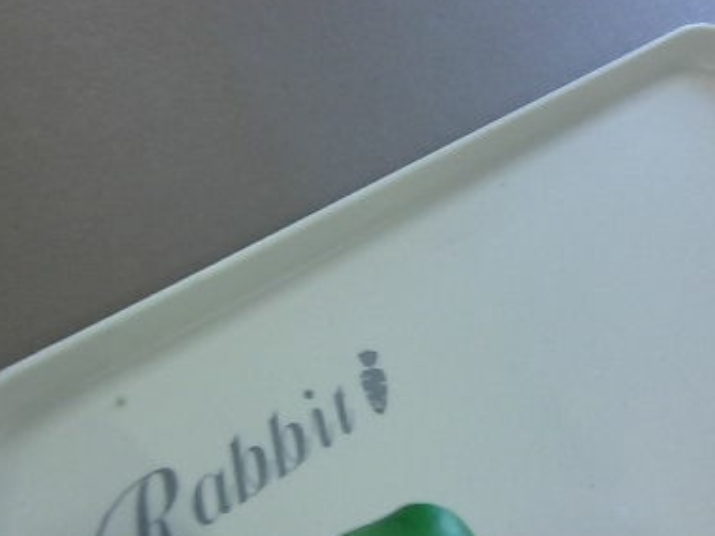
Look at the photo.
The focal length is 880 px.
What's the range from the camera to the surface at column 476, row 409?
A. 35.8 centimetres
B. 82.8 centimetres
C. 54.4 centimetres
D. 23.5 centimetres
D.
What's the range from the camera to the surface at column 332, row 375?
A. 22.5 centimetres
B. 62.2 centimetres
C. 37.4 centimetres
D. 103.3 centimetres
A.
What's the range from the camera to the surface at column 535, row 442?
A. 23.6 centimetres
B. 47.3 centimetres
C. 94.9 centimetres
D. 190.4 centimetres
A.
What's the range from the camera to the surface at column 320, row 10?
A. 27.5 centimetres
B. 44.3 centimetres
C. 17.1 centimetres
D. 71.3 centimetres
A.
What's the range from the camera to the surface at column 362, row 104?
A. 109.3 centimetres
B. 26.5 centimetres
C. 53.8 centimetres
B.
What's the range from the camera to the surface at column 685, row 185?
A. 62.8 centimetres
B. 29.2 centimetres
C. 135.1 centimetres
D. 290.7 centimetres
B.
